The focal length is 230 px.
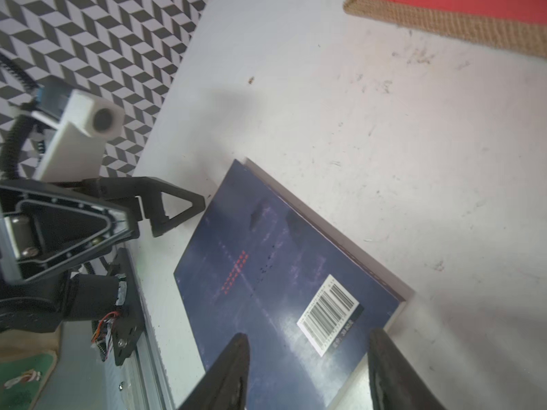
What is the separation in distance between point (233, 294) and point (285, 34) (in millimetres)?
277

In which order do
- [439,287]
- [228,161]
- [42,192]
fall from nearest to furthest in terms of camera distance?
[439,287] → [42,192] → [228,161]

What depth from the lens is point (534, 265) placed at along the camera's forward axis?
88mm

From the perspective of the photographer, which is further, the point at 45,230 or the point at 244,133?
the point at 244,133

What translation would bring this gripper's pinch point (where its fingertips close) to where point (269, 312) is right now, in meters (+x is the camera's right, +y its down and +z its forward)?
(-0.010, 0.021, 0.075)

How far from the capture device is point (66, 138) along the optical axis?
20.3 centimetres

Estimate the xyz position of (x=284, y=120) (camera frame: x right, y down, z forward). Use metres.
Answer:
(0.013, -0.078, 0.231)

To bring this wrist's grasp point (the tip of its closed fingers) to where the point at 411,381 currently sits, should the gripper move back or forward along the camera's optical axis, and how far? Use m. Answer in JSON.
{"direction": "back", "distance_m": 0.038}

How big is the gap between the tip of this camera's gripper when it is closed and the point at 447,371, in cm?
7.6

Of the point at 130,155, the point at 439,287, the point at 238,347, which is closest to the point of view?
the point at 238,347

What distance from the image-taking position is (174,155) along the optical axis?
400 mm

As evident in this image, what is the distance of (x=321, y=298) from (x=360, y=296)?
0.026 m

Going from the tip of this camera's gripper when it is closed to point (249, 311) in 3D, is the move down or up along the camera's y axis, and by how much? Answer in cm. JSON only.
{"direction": "down", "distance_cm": 2.6}

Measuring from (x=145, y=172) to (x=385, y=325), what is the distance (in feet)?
1.632

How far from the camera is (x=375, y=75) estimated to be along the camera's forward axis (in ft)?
0.569

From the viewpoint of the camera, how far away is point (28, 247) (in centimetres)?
17.2

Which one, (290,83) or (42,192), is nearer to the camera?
(42,192)

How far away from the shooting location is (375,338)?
72 mm

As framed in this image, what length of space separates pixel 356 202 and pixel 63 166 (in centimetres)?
24.0

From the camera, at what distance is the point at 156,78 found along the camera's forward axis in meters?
0.548

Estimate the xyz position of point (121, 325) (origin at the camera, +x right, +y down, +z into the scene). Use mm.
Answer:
(-213, 160, 333)

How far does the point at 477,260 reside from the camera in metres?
0.102

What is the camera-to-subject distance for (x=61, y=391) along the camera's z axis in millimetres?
438

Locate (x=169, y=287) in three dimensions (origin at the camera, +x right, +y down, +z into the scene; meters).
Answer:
(-0.128, 0.097, 0.293)

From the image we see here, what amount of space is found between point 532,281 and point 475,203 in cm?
3.8

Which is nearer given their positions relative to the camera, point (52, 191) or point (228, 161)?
point (52, 191)

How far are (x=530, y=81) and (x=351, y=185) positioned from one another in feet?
0.329
